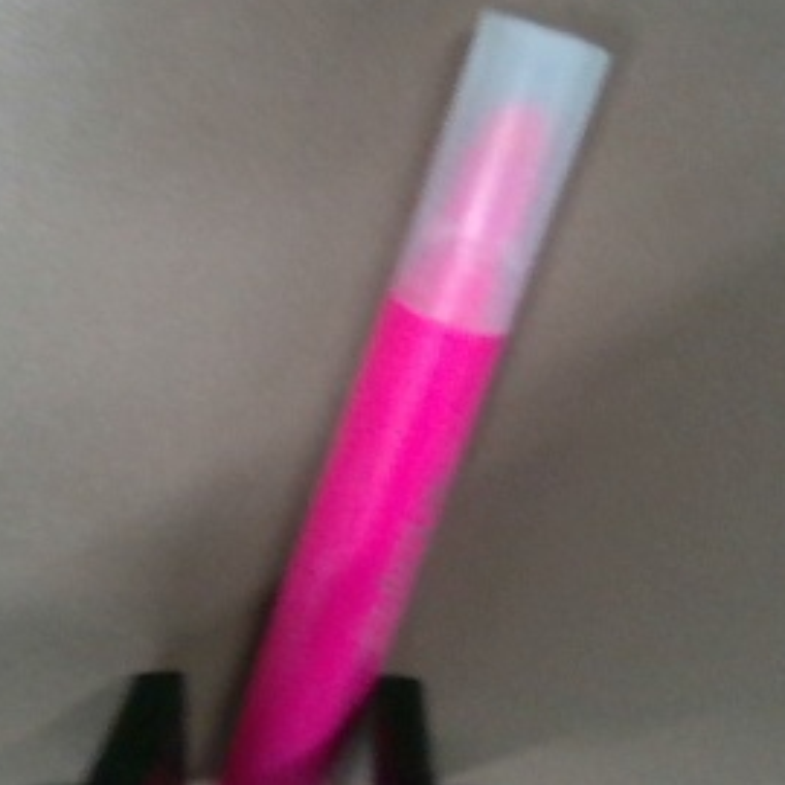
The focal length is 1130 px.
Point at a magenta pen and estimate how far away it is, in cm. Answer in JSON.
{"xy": [530, 85], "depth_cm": 13.3}
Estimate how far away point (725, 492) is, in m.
0.155
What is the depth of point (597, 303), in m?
0.147
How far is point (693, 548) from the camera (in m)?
0.157
